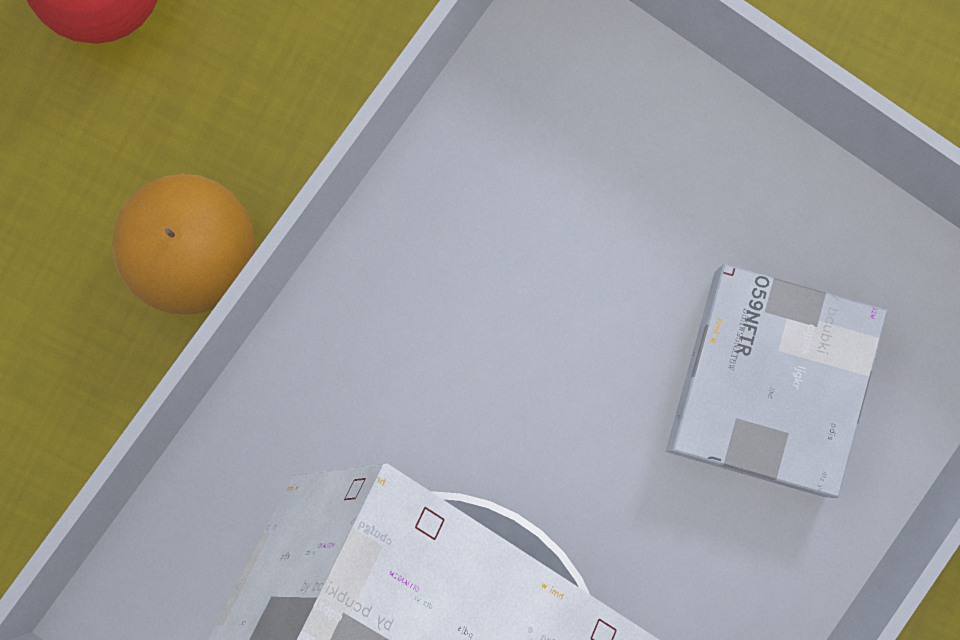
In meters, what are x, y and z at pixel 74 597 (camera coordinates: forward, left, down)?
(0.719, 0.180, 0.123)

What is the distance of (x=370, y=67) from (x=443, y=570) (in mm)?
277

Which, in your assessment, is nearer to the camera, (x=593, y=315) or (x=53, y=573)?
(x=53, y=573)

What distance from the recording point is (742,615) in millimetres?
719

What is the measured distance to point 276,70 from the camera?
2.449 feet

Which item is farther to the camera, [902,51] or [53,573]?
[902,51]

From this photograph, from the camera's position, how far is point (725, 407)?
700 millimetres

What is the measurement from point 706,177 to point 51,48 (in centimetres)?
30.7

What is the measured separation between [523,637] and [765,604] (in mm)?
183

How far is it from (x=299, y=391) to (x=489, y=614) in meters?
0.19

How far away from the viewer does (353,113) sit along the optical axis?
2.443ft

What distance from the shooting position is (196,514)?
0.72 metres

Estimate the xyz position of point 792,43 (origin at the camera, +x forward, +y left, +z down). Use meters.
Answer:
(0.671, -0.129, -0.114)

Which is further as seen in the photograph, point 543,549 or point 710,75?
point 710,75

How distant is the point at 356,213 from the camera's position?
737 millimetres

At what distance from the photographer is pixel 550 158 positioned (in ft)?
2.43

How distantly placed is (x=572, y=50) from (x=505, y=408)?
167 millimetres

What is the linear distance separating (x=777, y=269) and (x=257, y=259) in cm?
23.7

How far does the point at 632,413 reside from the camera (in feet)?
2.39

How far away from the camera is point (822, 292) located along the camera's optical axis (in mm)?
705

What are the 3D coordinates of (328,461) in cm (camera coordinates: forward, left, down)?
(72.6, 6.8, 6.3)
